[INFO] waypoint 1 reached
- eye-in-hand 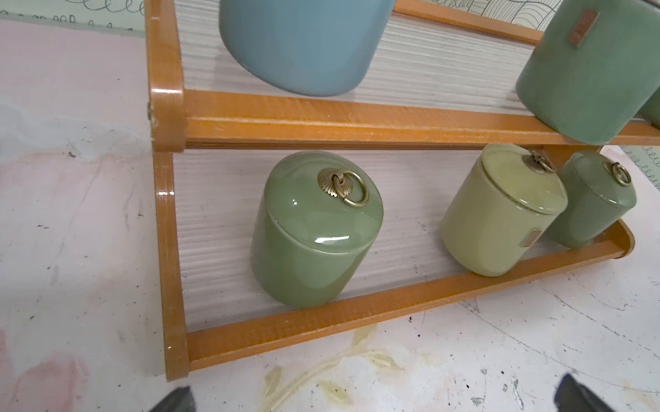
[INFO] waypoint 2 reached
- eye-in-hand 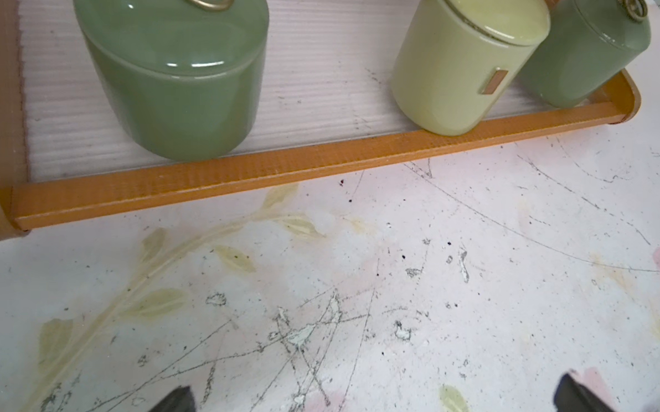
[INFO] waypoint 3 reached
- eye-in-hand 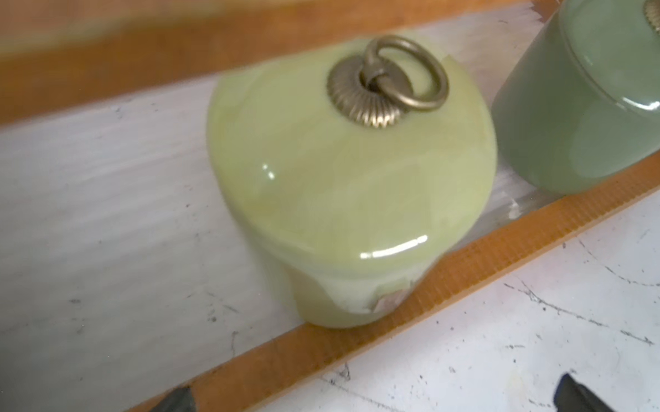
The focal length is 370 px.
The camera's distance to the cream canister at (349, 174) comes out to 87 mm.
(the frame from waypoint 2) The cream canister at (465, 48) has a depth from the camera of 205 mm.
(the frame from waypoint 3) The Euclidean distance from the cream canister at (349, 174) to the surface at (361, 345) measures 94 mm.
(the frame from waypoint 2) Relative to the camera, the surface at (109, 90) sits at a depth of 180 mm.
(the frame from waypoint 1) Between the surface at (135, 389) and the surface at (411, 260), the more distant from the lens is the surface at (411, 260).
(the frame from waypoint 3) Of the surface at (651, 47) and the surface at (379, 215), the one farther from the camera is the surface at (651, 47).
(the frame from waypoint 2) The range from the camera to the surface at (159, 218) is 226 mm.
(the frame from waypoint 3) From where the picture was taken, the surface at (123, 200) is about 194 mm away.
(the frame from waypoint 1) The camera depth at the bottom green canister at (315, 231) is 210 mm.
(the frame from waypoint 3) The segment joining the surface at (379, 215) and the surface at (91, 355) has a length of 151 mm.
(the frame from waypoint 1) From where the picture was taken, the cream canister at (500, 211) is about 277 mm away.
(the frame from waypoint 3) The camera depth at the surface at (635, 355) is 188 mm.
